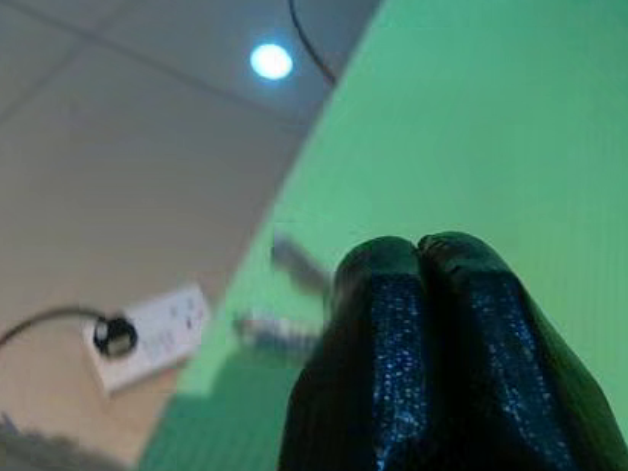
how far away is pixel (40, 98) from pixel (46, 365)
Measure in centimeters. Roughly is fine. 38 centimeters
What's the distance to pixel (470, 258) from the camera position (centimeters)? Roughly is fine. 8 centimeters
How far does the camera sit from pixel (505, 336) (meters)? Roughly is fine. 0.07 meters
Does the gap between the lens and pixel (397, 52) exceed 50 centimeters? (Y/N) N
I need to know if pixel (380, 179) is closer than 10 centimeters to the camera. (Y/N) N
